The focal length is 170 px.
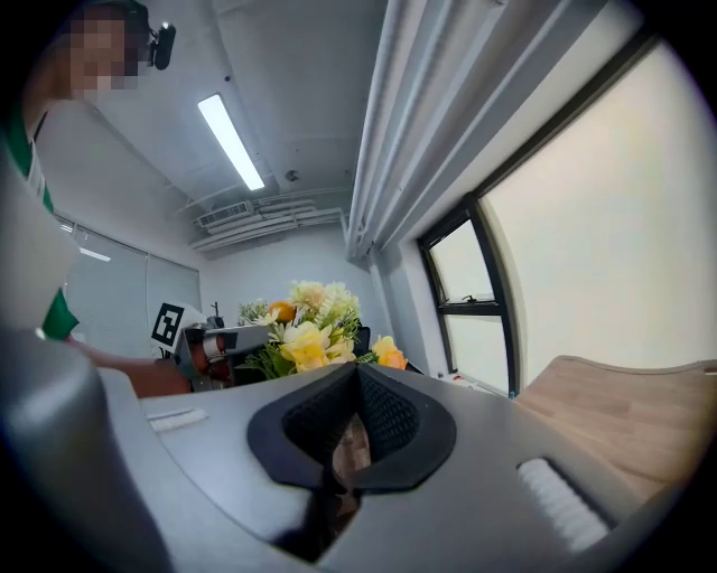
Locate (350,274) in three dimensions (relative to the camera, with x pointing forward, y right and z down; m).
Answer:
(2.943, -0.150, -0.104)

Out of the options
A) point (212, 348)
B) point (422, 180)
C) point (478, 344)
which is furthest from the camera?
point (478, 344)

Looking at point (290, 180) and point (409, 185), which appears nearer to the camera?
point (409, 185)

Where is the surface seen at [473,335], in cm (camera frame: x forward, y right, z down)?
(143.2, 112.3, 53.6)

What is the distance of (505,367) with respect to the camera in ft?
3.414

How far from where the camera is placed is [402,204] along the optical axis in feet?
5.163

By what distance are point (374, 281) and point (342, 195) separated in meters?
1.702

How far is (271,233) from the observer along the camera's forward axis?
115.33 inches

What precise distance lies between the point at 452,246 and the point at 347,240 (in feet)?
4.164

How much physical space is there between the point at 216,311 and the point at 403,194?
3161 millimetres

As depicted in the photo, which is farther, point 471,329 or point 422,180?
point 471,329

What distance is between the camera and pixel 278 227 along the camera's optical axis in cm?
260.1

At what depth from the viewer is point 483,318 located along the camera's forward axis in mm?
1273

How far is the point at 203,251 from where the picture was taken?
2512mm

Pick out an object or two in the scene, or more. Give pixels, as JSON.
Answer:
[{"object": "flowers", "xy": [305, 328]}]

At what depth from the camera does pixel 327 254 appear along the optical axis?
296.7 cm

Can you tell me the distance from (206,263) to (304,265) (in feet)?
6.424

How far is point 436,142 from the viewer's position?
33.08 inches
